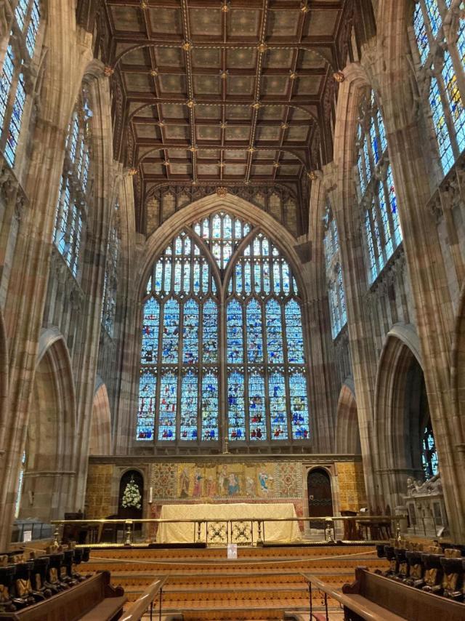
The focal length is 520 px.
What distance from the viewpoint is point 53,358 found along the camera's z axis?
635 inches

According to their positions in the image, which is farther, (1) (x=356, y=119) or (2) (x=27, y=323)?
(1) (x=356, y=119)

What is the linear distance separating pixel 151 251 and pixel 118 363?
22.5 ft

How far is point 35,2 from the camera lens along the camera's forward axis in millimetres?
14547

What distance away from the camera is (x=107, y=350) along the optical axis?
23344 mm

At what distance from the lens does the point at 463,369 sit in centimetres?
1179

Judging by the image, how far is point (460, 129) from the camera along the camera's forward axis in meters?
12.1

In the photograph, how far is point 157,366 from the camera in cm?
2644

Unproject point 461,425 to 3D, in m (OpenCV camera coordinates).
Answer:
(5.09, 2.55, 11.52)

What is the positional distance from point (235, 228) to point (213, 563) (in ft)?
74.9

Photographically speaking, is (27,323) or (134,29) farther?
(134,29)

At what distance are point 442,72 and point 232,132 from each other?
14073 mm

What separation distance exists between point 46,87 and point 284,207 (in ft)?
55.1

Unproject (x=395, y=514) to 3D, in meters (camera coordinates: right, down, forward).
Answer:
(4.83, 6.04, 15.31)

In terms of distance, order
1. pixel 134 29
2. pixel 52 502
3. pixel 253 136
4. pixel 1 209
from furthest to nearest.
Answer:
pixel 253 136 > pixel 134 29 > pixel 52 502 > pixel 1 209

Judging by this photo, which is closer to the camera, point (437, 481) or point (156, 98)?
point (437, 481)

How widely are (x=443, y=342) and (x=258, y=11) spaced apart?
14743mm

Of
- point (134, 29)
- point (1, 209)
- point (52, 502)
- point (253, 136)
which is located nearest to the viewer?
point (1, 209)

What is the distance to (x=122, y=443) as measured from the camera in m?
23.8

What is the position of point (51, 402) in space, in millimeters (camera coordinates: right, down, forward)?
(-5721, 2912, 16375)

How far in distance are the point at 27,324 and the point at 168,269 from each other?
16888mm

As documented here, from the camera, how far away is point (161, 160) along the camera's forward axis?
91.1 feet

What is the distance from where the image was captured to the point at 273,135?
86.4 ft
